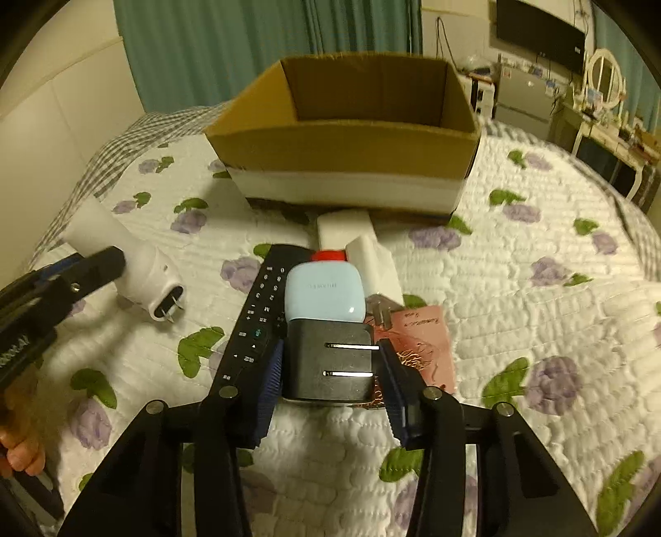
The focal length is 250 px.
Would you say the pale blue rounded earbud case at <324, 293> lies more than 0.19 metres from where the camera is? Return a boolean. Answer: False
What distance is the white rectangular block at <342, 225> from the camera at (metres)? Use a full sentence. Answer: The white rectangular block at <342, 225> sits 0.220 metres from the camera.
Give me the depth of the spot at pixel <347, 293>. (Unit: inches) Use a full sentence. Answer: The range from the camera to the spot at pixel <347, 293> is 5.8 inches.
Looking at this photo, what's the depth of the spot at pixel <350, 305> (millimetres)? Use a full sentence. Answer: From the lens, the spot at pixel <350, 305> is about 144 millimetres away.
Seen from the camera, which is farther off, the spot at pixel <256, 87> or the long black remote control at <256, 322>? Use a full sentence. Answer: Of the pair the spot at pixel <256, 87> and the long black remote control at <256, 322>, the one farther out is the spot at pixel <256, 87>.
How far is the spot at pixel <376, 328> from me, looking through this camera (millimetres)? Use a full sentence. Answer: From the lens, the spot at pixel <376, 328> is about 169 millimetres away.
